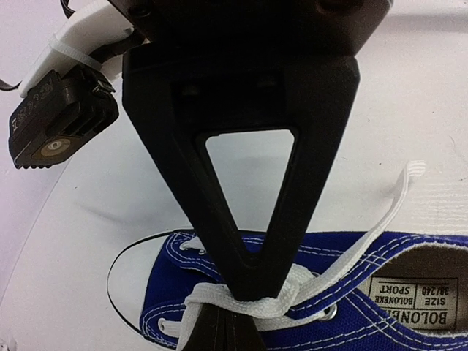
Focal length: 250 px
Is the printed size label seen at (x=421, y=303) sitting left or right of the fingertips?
right
